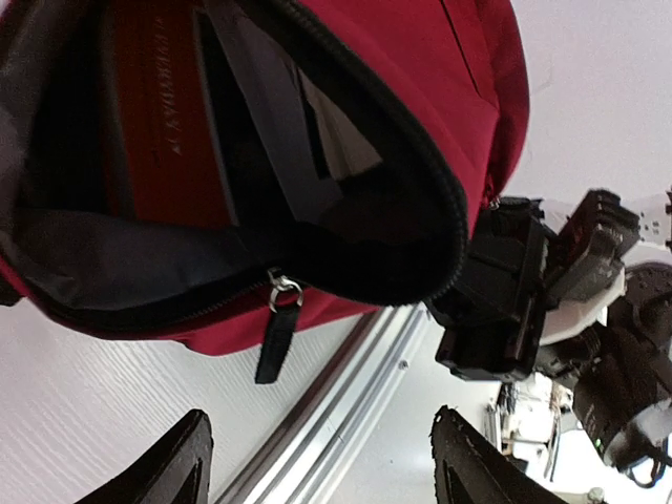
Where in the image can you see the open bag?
(421,95)

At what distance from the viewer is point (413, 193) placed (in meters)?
0.068

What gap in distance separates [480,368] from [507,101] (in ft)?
0.605

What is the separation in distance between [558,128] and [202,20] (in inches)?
25.56

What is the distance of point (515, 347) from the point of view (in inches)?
6.74

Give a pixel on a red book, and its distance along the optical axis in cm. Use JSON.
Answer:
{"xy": [156, 116], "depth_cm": 15.0}

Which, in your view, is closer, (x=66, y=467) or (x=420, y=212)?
(x=420, y=212)

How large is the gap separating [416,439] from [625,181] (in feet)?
2.029

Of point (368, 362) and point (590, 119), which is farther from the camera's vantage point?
point (590, 119)

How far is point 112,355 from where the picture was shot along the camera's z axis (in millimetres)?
165

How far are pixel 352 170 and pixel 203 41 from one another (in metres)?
0.122

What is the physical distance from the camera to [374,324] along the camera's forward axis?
1.156ft

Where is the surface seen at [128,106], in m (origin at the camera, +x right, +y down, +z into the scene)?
(-0.092, -0.064, 0.140)

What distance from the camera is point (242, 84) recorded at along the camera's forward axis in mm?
192

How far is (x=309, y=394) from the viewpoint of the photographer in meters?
0.283

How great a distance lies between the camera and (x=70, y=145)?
0.129 m

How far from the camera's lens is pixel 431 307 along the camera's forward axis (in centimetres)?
22.3

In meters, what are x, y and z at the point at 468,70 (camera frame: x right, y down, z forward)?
(0.088, -0.108, 0.192)

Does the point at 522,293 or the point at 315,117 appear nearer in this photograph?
the point at 315,117
